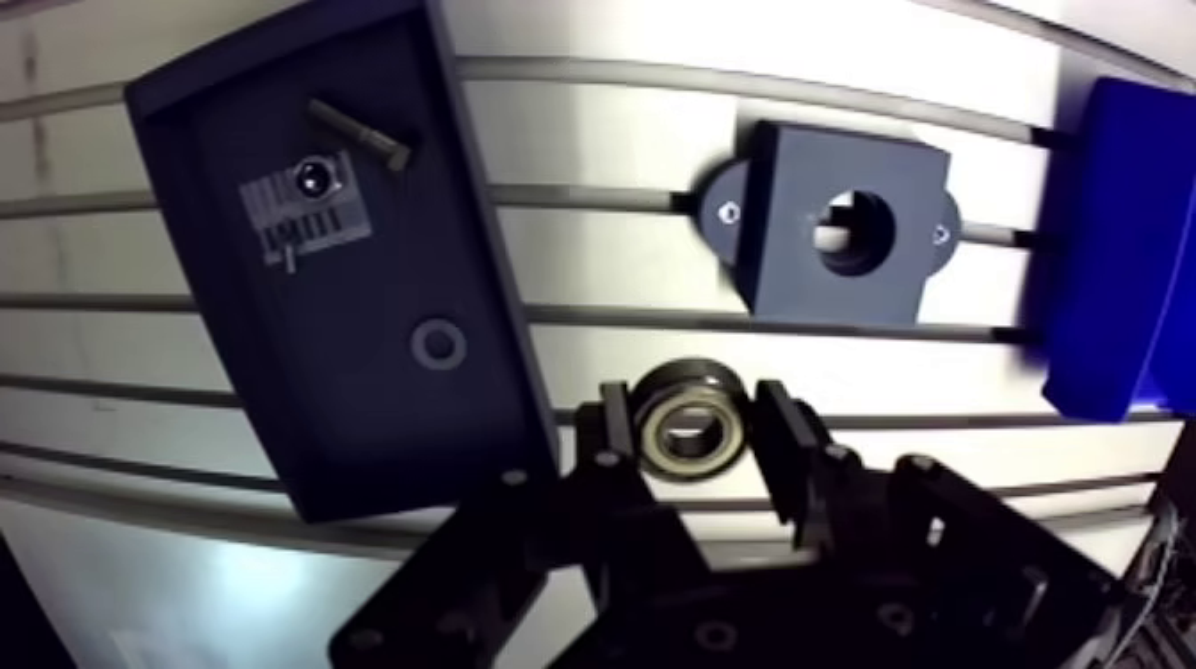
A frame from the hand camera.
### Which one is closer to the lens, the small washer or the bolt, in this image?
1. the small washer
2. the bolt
2

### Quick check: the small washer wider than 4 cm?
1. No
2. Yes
1

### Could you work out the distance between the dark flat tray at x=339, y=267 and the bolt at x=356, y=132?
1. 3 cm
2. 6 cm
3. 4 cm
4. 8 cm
2

